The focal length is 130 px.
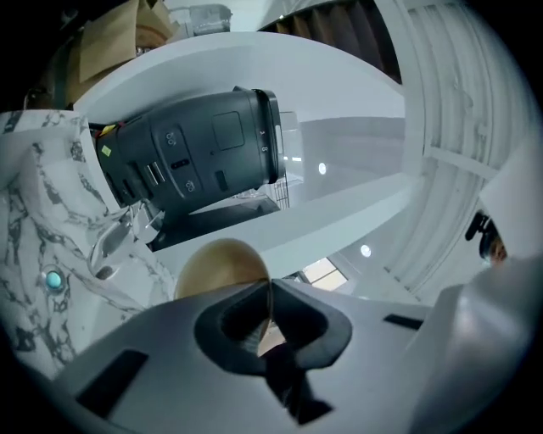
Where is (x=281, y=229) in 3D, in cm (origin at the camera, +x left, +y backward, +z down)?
(-4.4, -51.3, 5.3)

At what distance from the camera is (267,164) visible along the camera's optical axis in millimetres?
635

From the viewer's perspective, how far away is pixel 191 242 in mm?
544

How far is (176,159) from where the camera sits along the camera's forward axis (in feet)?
1.481

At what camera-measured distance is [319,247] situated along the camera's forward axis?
0.521 metres

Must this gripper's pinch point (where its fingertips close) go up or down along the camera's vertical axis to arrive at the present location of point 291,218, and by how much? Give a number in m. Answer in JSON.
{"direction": "up", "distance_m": 0.044}

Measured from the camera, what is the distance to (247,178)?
0.640 metres

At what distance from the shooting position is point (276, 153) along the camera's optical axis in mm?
569

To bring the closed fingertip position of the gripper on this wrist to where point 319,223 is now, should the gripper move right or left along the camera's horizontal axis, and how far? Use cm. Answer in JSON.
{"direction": "right", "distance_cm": 19.1}

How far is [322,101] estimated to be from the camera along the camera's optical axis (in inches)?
40.78

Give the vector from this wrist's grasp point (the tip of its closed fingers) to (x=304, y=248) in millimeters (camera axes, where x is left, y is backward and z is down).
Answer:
(-126, -380, 77)

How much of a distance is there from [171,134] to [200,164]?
0.182 meters

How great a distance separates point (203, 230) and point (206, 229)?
2.5cm

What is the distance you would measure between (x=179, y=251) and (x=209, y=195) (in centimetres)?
30.5

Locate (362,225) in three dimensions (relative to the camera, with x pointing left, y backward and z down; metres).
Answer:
(-0.478, -0.579, 0.046)

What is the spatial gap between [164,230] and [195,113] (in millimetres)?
906

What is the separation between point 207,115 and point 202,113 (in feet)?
0.080

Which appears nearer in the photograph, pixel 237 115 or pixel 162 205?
pixel 237 115

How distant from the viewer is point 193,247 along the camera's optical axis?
504 mm

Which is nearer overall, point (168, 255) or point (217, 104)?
point (217, 104)

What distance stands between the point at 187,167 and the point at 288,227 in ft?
1.685

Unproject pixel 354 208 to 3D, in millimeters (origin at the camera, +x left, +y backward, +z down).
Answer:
(-399, -546, -38)

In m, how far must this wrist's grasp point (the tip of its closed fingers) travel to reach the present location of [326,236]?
0.453

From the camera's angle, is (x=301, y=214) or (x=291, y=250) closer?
(x=291, y=250)

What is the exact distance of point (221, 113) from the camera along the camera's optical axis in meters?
0.431
